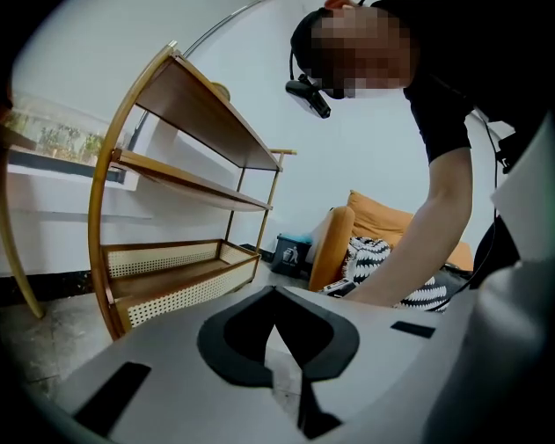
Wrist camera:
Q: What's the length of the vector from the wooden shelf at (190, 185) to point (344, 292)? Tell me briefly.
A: approx 16.1 inches
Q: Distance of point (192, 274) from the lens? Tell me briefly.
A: Maybe 20.9 inches.
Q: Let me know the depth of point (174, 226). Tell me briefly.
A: Looks like 20.7 inches.
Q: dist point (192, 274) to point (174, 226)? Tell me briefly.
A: Approximately 9.5 inches.
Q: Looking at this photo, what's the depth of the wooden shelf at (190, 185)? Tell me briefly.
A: Roughly 9.8 inches.
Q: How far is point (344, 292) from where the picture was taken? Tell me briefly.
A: I'd say 10.1 inches.
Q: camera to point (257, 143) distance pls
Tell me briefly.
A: 17.1 inches, roughly.
